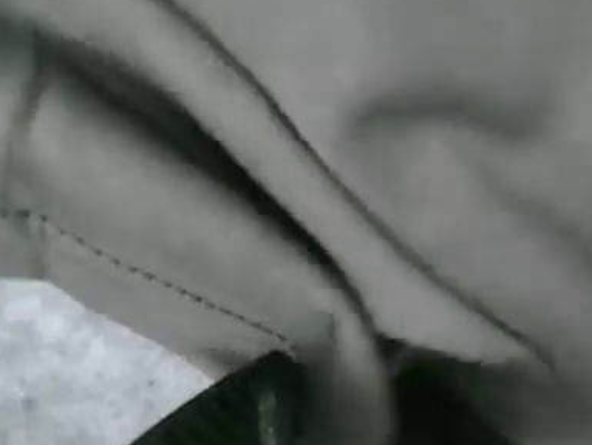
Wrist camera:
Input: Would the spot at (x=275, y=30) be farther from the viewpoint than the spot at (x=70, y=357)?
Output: No.
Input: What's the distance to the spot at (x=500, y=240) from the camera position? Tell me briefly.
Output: I'd say 4.2 in.
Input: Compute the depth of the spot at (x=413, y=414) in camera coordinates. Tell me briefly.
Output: Maybe 4.3 in.
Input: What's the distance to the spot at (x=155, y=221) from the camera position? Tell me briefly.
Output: The camera is 4.3 in from the spot at (x=155, y=221).
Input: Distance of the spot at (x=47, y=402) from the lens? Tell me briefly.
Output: 5.4 in, roughly.
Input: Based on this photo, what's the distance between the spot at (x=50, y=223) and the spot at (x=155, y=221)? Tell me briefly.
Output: Somewhere around 0.7 in.
